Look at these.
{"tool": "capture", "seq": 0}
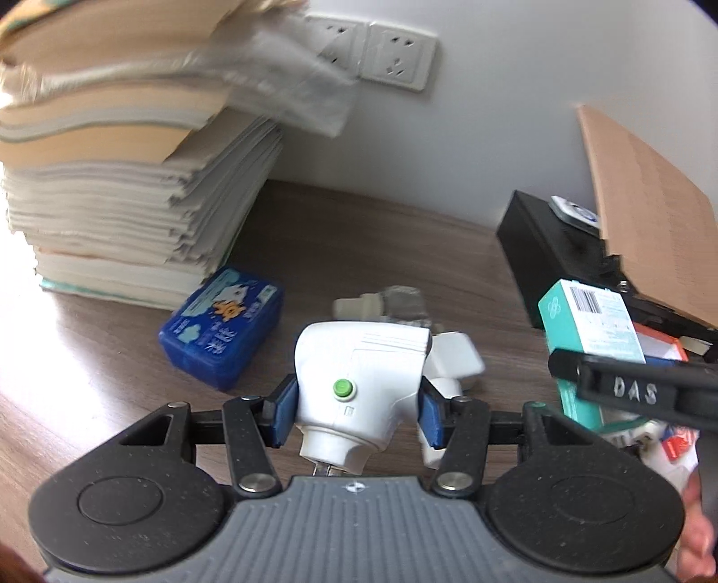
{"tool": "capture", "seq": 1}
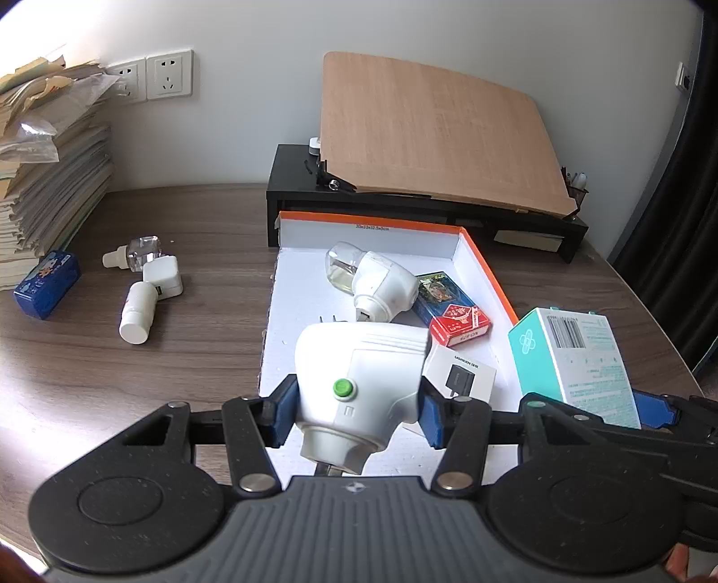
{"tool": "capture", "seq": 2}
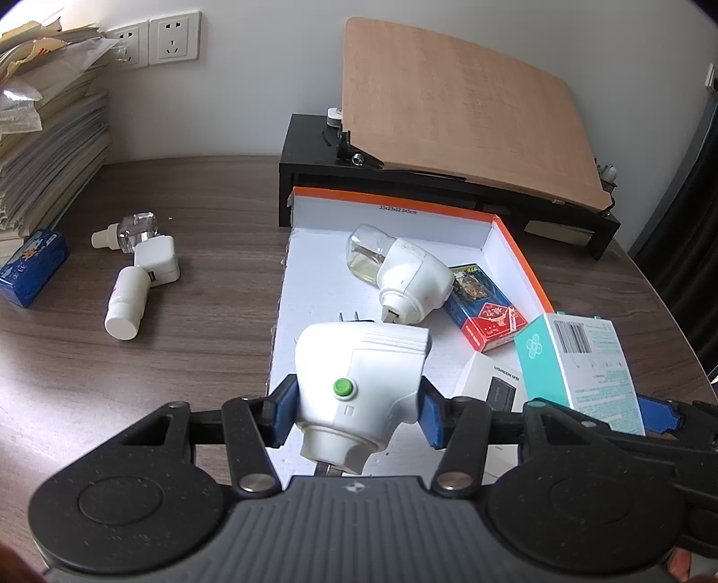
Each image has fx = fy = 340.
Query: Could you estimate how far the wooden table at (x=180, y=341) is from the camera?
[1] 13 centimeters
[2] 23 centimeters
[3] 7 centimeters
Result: 2
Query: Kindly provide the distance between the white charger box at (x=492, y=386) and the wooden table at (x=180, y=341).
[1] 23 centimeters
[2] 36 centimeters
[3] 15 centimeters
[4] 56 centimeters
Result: 1
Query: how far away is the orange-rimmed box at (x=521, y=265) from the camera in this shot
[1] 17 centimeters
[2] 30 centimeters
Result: 2
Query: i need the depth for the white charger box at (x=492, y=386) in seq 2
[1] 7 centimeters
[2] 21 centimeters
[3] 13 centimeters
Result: 2
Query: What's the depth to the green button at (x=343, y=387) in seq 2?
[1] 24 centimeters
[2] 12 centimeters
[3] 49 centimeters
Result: 2
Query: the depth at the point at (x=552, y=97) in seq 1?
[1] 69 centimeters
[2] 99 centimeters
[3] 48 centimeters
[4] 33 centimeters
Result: 3
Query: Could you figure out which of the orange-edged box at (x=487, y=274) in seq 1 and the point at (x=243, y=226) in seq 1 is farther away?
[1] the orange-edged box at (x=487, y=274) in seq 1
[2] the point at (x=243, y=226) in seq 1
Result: 2
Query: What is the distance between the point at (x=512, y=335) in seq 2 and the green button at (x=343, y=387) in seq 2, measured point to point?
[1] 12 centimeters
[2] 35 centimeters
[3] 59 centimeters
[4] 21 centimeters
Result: 4
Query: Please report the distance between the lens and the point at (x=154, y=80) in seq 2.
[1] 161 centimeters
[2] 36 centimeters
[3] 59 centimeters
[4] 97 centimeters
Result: 2
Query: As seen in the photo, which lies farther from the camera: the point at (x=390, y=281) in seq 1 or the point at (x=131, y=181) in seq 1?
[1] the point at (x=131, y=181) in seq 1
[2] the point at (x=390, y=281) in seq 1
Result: 1
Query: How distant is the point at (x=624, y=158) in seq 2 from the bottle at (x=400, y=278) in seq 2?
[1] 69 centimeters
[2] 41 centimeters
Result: 1
